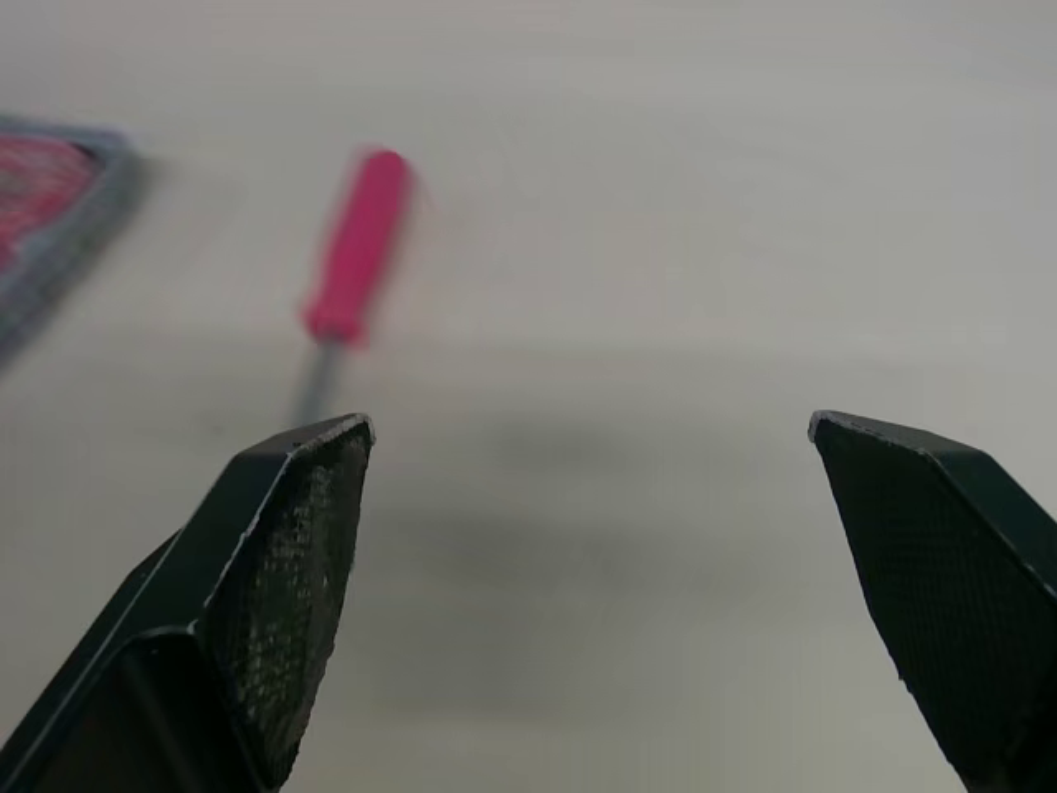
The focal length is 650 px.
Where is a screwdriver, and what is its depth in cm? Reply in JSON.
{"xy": [344, 276], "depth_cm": 20.9}
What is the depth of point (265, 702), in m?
0.06
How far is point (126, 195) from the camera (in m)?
0.24
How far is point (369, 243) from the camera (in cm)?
21.9
